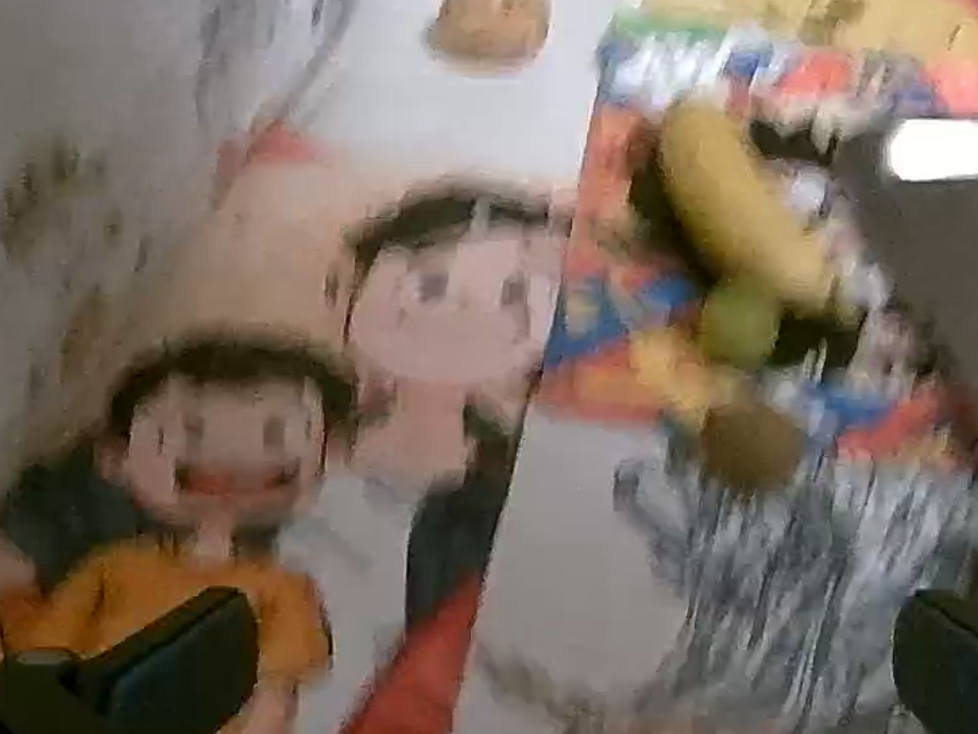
If someone accidentally deleted half the image and the green fruit located at <741, 317> survived, which half went, left or right?

Left

Is there more horizontal room between the long yellow-green fruit located at <718, 184> and the left edge of the photo than between it and the right edge?

Yes

If this photo were rotated 90 degrees clockwise, would the green fruit located at <741, 317> end up nearer the top or bottom?

Bottom

